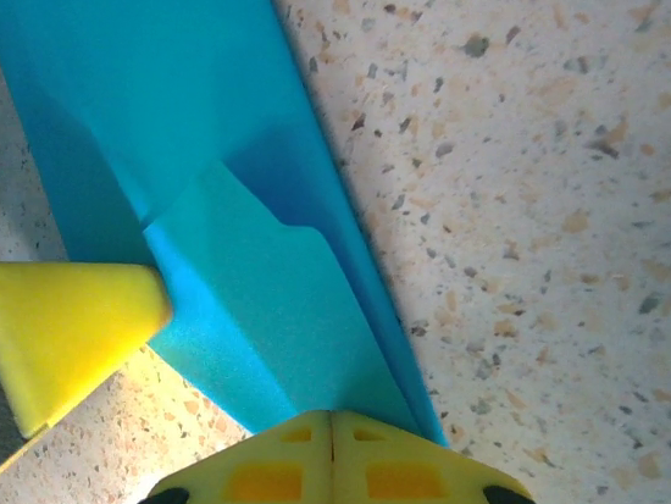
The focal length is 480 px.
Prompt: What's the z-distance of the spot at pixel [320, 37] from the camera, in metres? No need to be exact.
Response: Around 0.09 m

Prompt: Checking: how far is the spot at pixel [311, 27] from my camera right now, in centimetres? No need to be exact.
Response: Around 9 cm

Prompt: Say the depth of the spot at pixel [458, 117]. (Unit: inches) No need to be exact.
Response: Around 3 in

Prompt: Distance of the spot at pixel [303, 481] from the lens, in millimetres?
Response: Around 66 mm

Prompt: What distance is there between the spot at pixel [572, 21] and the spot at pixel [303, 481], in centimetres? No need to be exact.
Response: Around 7 cm

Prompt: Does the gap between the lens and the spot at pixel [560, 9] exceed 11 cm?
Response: No

